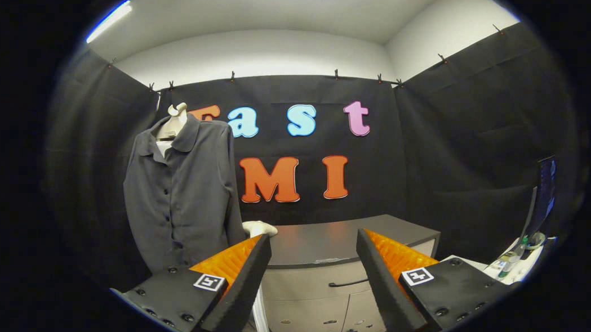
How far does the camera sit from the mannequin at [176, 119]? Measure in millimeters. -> It's about 553 mm away.
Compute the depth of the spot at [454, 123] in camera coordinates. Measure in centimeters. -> That's 82.4 cm.
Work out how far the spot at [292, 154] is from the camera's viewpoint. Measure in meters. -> Maybe 1.256 m.
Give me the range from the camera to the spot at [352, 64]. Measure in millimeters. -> Somewhere near 1838 mm.
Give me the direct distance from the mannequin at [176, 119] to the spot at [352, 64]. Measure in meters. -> That's roughly 2.093 m.
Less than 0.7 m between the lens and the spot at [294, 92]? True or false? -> false
